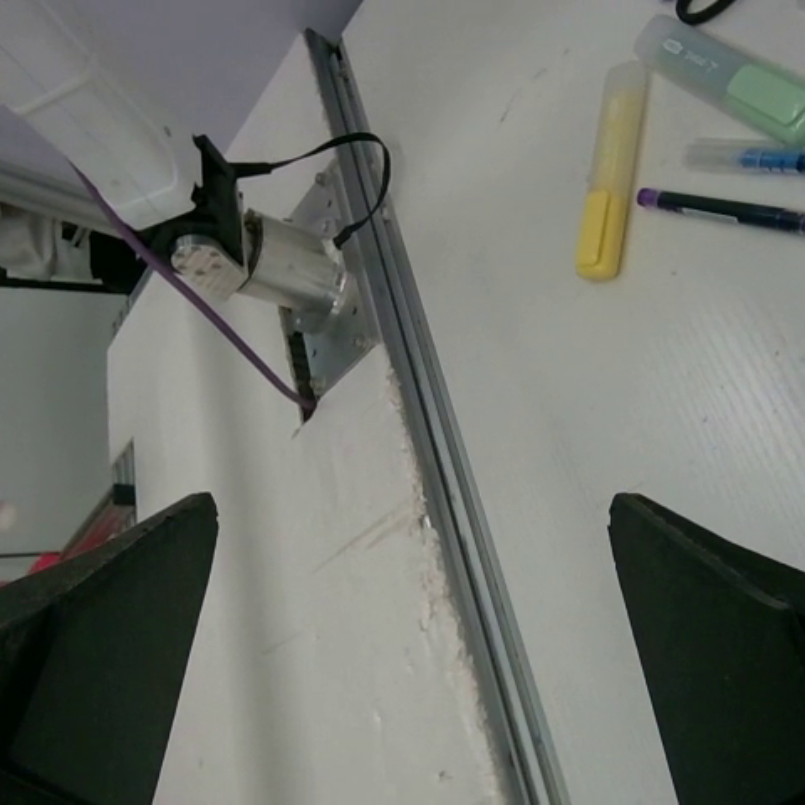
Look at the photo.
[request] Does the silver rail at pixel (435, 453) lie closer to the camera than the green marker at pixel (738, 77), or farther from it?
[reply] farther
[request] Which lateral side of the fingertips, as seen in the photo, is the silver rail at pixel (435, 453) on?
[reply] right
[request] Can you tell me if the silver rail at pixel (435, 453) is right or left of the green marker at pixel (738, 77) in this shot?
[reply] left
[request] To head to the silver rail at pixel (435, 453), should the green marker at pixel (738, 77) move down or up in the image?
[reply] down
